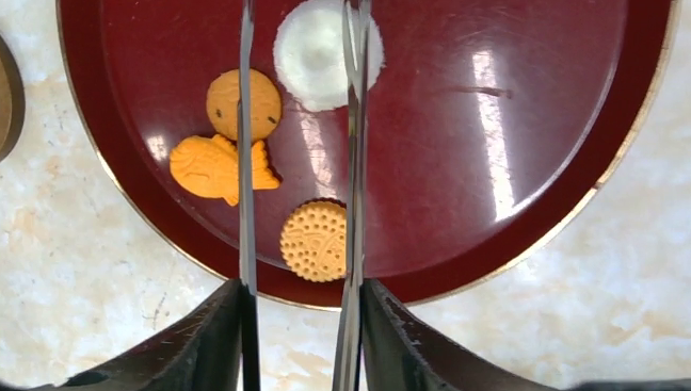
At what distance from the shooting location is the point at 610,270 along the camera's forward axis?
0.27 metres

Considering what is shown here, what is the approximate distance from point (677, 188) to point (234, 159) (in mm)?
244

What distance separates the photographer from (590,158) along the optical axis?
0.24 metres

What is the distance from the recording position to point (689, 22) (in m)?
0.24

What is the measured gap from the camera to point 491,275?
0.825 feet

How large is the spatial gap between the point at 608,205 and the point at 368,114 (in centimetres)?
14.3

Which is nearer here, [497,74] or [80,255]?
[497,74]

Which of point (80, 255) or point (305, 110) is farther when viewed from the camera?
point (80, 255)

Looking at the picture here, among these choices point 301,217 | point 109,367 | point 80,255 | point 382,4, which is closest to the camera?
point 109,367

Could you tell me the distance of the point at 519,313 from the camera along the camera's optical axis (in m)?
0.28

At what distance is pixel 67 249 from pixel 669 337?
38.8cm

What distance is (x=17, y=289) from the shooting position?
0.32 metres

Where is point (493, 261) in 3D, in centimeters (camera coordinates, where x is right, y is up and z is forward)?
(8.0, -3.6, 25.6)

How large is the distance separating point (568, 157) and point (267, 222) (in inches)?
6.82

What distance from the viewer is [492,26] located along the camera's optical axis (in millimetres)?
246

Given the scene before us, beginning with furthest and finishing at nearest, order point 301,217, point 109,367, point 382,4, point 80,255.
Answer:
point 80,255
point 301,217
point 382,4
point 109,367

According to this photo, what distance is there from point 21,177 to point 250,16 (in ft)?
0.63

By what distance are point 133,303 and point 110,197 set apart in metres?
0.08

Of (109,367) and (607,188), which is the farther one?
(607,188)

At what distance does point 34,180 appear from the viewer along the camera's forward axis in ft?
0.97

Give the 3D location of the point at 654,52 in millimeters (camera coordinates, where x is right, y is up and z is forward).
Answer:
(141, 65, 224)

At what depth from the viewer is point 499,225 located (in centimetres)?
26.8

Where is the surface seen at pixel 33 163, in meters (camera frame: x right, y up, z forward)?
(-0.207, 0.021, 0.292)
